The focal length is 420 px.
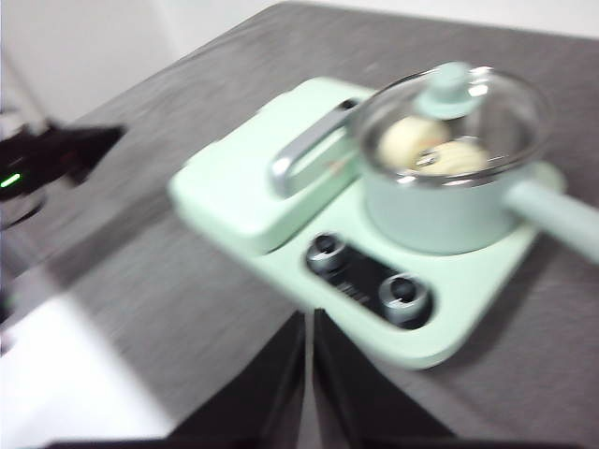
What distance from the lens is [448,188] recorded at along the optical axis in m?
0.32

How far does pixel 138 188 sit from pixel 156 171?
0.134 feet

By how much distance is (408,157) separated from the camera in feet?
1.25

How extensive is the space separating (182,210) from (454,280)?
1.000 feet

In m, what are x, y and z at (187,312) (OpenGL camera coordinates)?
(-0.129, -0.097, -0.455)

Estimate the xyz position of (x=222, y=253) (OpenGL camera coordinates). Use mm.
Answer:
(-102, -36, -506)

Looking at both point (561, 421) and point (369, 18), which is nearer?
point (561, 421)

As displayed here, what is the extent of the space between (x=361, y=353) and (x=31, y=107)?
1.61 metres

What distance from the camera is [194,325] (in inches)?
17.42

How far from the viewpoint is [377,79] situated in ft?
2.34

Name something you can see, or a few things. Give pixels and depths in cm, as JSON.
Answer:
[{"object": "steamer", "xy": [448, 201], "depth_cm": 32.9}]

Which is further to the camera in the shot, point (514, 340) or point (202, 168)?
point (202, 168)

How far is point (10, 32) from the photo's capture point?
1238 millimetres

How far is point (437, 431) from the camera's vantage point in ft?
0.22

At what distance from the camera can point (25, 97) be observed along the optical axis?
4.396ft

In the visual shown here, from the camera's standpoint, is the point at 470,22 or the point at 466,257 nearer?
the point at 466,257

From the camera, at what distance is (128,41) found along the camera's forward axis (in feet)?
4.79

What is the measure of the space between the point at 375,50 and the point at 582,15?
33.0 centimetres
